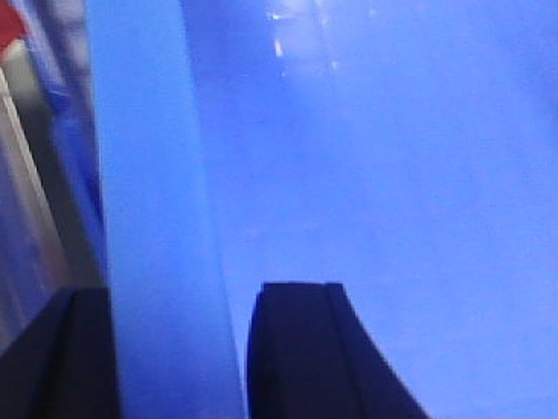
[request] What's the distance to point (x=330, y=381) from the camera position, in centimeters? Digits only.
[reply] 8.9
[request] What's the depth of point (x=115, y=201) in this frame, in centimeters? Digits only.
[reply] 10.7
[request] Camera distance of point (x=232, y=67), in centimeters? Digits only.
[reply] 29.2
[request] Find the depth of point (x=183, y=284). I need it in centimeters. Digits only.
[reply] 10.1
[request] Kindly provide the distance between point (x=346, y=387) and point (x=316, y=310). I need it in centimeters. Digits only.
[reply] 1.5
[request] In this picture, how far from the camera is point (x=514, y=86), in centimeters? Digits only.
[reply] 30.3
[request] Depth of point (x=346, y=387) from the viewer, in centimeters? Digits only.
[reply] 8.8
